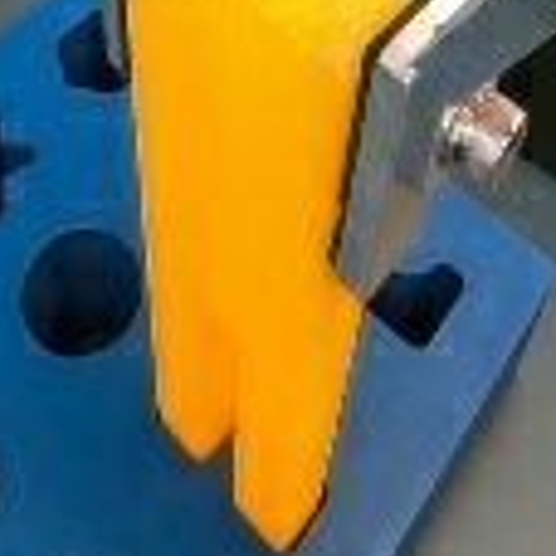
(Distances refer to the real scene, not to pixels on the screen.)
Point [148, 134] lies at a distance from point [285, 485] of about 80 millimetres.
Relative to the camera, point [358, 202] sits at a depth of 125 millimetres.
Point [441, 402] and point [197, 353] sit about 86 millimetres from each other.
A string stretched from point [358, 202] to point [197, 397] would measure 105 millimetres.
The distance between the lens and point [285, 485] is 200 millimetres.
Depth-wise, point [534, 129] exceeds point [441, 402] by 116 millimetres.
